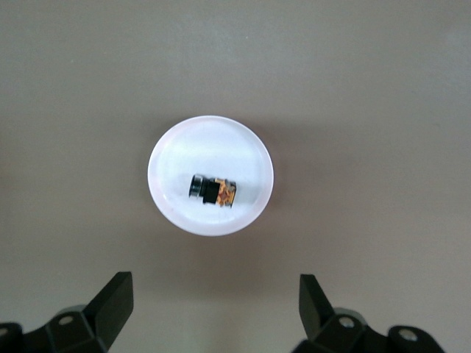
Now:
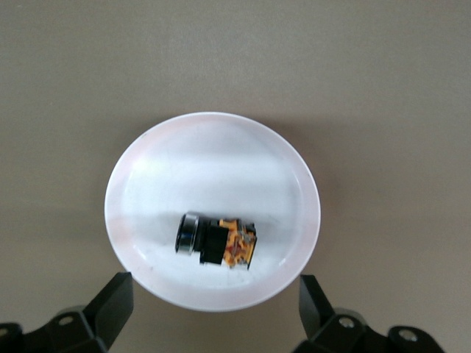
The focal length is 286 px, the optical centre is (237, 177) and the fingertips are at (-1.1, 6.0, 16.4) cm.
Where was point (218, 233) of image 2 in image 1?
[214, 185]
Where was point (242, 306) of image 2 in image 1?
[226, 232]
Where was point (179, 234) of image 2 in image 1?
[191, 186]
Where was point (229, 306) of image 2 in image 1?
[219, 231]
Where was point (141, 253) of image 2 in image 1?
[167, 199]
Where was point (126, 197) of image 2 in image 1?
[159, 164]
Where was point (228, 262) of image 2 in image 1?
[219, 203]
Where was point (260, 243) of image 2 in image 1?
[239, 193]
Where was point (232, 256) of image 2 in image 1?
[222, 199]
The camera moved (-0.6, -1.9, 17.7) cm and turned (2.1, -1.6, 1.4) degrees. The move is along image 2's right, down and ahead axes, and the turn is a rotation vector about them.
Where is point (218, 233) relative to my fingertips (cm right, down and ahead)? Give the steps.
Match in image 1: (214, 185)
Lens distortion: small
Corrected for the turn = (214, 185) rotated by (-2.1, 1.6, -1.4) degrees = (222, 196)
Disparity in y = 196 - 233 = -37 px
Pixels from centre = 196 - 177 = 19 px
Depth = (focal length * move down - pixels from centre * move ahead) / disparity = (286 * (-1.9) - 19 * 17.7) / (-37) = (-543.4 - 336.3) / (-37) = -879.7 / (-37) = 23.8 cm
Right of the camera = (x - centre x) * depth / focal length = (218 - 237) * 23.8 / 286 = -1.6 cm
Down from the camera = (y - centre y) * depth / focal length = (233 - 177) * 23.8 / 286 = 4.7 cm
From the fingertips = (right, down, depth) - fingertips = (-1.6, 4.7, 23.8) - (-1.1, 6.0, 16.4) = (-0.5, -1.3, 7.4) cm
Would the fingertips close on that exact spot? no
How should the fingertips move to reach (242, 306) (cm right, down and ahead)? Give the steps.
Match in image 1: (226, 232)
Lens distortion: small
Corrected for the turn = (226, 232) rotated by (-2.1, 1.6, -1.4) degrees = (235, 243)
Disparity in y = 243 - 306 = -63 px
Pixels from centre = 243 - 177 = 66 px
Depth = (focal length * move down - pixels from centre * move ahead) / disparity = (286 * (-1.9) - 66 * 17.7) / (-63) = (-543.4 - 1168.2) / (-63) = -1711.6 / (-63) = 27.2 cm
Right of the camera = (x - centre x) * depth / focal length = (242 - 237) * 27.2 / 286 = 0.5 cm
Down from the camera = (y - centre y) * depth / focal length = (306 - 177) * 27.2 / 286 = 12.3 cm
From the fingertips = (right, down, depth) - fingertips = (0.5, 12.3, 27.2) - (-1.1, 6.0, 16.4) = (1.6, 6.3, 10.8) cm
Would the fingertips close on that exact spot? no
